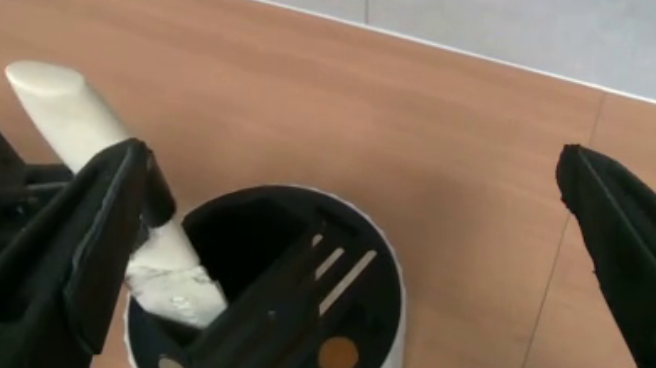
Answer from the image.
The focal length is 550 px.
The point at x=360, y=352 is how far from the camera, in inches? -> about 10.7 in
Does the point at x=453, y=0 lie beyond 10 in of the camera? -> yes
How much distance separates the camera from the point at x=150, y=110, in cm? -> about 70.1 cm
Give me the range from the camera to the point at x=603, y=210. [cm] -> about 10.6 cm
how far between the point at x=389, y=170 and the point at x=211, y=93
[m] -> about 0.265 m
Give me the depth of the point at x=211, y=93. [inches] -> about 28.2 in
